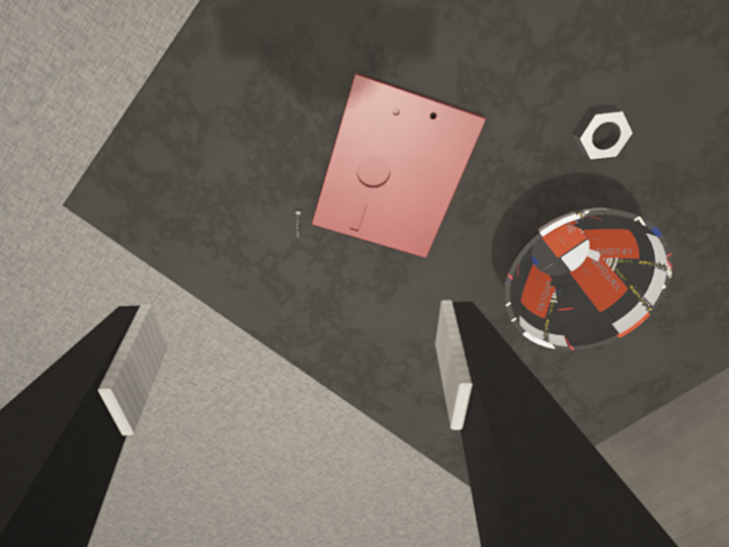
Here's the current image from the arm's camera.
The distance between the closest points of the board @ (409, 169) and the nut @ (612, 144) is 7.0 cm.
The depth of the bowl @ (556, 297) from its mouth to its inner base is 5.8 cm.
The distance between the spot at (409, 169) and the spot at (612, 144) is 15.1 cm.
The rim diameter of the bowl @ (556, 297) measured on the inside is 11.5 cm.
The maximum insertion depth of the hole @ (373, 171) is 0.6 cm.
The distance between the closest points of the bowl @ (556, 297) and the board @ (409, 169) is 6.4 cm.
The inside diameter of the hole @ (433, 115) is 0.5 cm.
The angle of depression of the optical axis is 61 deg.
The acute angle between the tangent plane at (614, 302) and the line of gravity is 29 deg.
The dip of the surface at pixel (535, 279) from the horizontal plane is 53 deg.
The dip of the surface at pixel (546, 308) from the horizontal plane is 58 deg.
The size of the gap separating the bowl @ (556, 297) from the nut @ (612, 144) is 3.9 cm.
